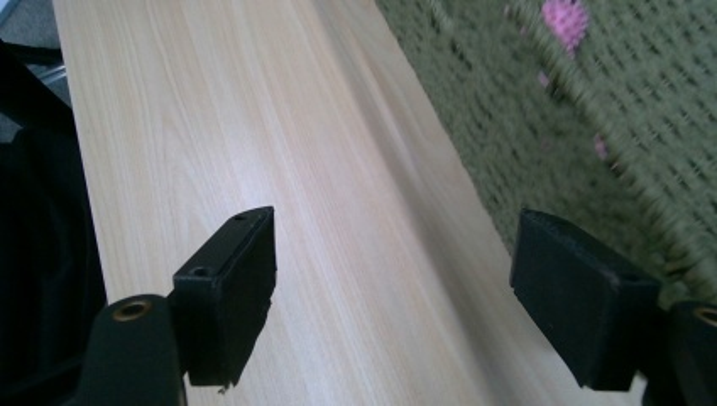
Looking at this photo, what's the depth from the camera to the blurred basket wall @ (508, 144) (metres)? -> 0.152 m
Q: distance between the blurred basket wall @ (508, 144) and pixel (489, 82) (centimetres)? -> 2.7 cm
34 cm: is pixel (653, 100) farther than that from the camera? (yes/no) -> No
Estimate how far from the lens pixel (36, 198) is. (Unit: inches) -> 13.0 in
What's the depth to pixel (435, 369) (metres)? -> 0.198 m
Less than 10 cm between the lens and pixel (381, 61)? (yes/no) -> No
